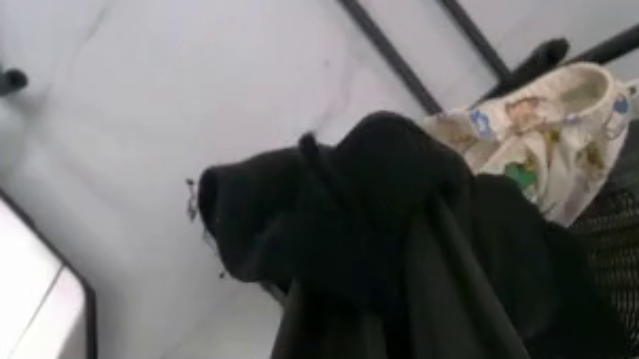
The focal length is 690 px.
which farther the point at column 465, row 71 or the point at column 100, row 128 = point at column 465, row 71
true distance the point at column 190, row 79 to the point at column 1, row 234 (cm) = 40.3
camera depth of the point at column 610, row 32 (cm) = 117.7
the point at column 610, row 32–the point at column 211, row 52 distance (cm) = 69.8
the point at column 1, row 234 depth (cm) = 55.0
